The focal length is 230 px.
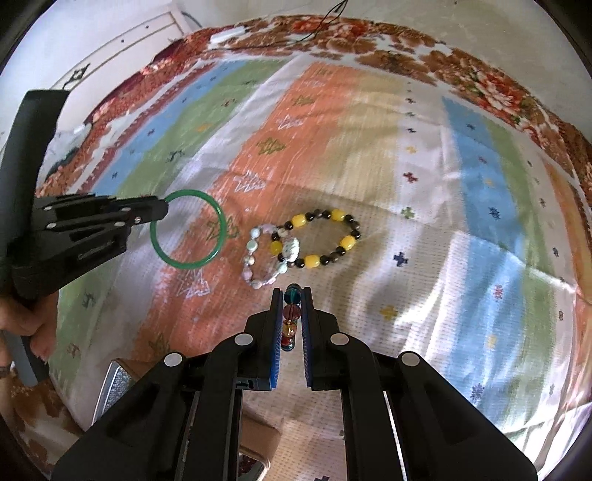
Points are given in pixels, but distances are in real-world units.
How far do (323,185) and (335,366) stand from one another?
216 mm

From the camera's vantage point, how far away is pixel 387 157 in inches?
10.64

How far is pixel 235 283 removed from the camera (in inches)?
8.35

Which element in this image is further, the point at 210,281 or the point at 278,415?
the point at 210,281

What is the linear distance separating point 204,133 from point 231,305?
278 mm

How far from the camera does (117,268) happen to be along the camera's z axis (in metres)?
0.218

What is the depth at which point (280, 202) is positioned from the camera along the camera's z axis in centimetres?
25.1

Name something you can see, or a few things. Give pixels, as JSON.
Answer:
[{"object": "pale stone bracelet", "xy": [259, 259]}, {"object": "yellow-black bracelet", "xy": [322, 237]}]

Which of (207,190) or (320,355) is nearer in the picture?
(320,355)

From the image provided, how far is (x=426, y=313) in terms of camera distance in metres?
0.183

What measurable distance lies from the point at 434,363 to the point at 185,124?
496mm

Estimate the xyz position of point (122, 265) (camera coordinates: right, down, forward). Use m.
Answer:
(-0.213, 0.028, 0.221)

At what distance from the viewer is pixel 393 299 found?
0.632ft

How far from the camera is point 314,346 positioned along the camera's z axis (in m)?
0.078

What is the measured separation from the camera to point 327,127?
305mm

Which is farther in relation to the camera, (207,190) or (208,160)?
(208,160)

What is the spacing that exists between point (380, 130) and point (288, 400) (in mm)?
359

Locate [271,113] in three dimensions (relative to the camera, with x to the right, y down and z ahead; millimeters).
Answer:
(-39, -212, 331)
